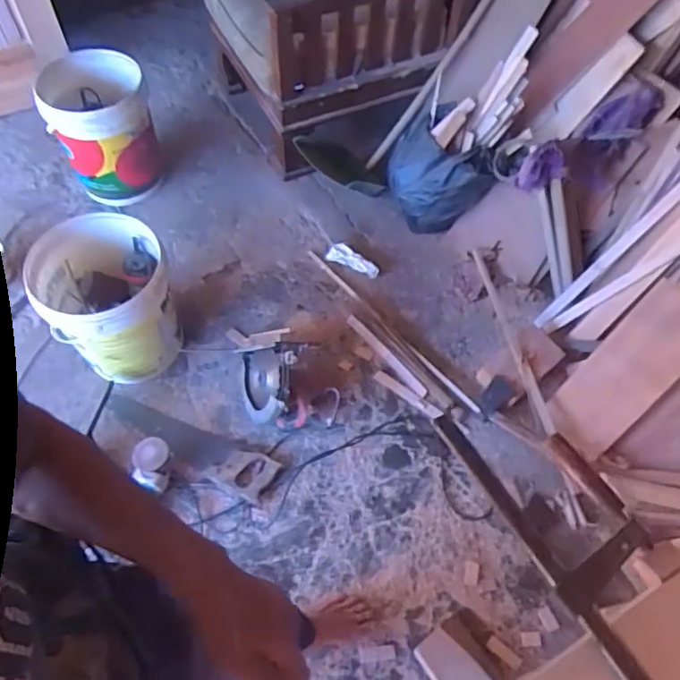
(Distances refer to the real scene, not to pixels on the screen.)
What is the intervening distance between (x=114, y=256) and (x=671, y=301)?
1400 mm

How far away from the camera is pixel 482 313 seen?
5.559 feet

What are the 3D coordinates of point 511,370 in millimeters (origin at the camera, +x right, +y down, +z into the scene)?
(456, 82, 1516)

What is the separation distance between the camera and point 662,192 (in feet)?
4.775

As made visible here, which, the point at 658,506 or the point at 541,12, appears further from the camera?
the point at 541,12

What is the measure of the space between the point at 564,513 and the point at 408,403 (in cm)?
46.6

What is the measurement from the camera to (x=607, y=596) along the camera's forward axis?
63.9 centimetres

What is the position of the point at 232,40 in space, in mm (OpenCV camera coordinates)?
(-333, -923, 1757)

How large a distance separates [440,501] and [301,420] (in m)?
0.404

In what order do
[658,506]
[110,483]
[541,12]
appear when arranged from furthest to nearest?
[541,12], [658,506], [110,483]

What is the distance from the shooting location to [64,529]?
1.641 feet

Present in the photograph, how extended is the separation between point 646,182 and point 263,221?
1134 mm

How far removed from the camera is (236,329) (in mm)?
1679

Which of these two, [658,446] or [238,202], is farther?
[238,202]

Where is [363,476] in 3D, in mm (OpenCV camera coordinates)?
(60, 346, 1446)

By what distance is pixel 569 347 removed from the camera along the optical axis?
1611 millimetres

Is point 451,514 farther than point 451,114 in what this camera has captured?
No

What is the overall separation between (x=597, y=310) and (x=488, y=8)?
103.3cm

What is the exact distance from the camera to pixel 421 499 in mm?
1418

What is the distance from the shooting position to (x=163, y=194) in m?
1.863

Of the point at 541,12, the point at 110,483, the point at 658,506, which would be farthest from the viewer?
the point at 541,12

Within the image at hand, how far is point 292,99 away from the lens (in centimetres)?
172.9

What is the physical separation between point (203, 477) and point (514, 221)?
1.164m
